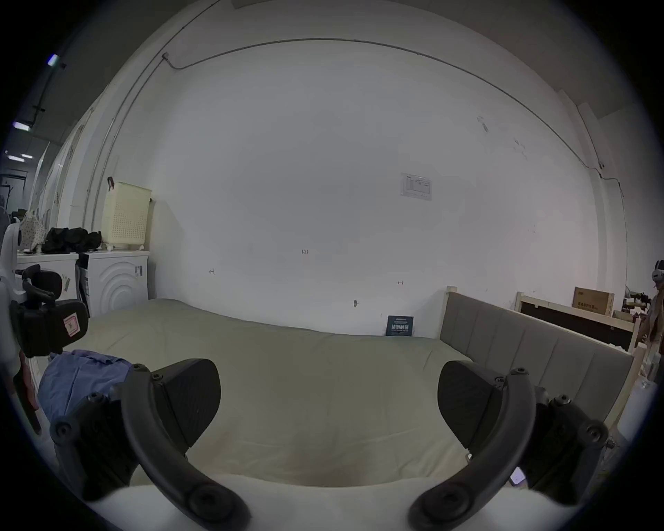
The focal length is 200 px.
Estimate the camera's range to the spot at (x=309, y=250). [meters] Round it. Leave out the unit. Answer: 1.17
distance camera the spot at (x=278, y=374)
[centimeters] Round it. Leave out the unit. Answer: 64
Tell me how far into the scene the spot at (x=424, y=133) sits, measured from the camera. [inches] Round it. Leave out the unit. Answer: 44
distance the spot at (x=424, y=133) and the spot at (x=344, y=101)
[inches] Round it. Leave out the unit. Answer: 25
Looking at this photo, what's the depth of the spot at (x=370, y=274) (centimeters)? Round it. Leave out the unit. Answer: 118
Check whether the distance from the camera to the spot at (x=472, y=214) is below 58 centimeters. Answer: nope
